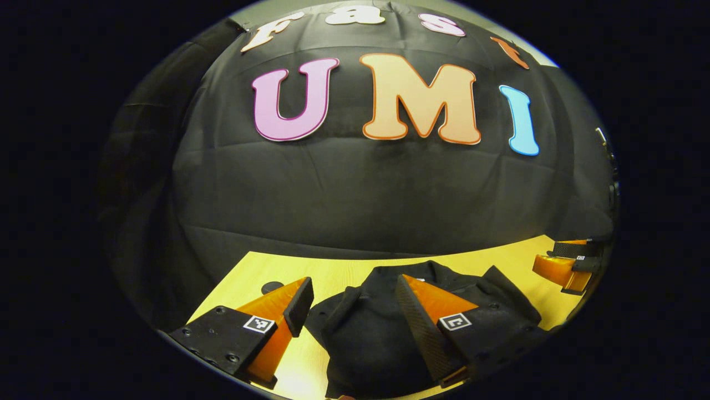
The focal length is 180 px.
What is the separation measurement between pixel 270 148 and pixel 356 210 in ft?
0.99

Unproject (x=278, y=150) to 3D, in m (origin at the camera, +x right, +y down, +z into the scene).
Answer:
(-0.204, -0.153, 0.416)

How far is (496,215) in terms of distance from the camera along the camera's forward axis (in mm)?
425

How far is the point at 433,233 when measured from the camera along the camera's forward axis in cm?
43.8

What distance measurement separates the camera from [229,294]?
230mm

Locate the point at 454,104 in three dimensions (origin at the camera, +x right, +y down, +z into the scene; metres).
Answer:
(0.258, -0.289, 0.337)

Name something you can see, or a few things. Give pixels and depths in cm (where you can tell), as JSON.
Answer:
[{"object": "tabletop", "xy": [271, 288]}, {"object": "yellow wooden table", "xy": [333, 272], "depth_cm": 34.0}, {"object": "black collared garment", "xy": [366, 339]}]

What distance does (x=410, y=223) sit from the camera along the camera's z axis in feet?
1.41

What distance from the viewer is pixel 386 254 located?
1.519 ft

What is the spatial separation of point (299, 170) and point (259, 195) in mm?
152

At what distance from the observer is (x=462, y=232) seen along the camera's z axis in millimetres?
446

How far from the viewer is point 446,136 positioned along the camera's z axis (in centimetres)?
36.5

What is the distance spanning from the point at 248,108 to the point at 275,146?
0.21 meters

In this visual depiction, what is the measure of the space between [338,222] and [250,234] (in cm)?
29.4

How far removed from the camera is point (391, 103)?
349 millimetres

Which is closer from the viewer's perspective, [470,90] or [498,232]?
[470,90]

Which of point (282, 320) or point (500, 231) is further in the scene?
point (500, 231)

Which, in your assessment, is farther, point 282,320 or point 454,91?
point 454,91
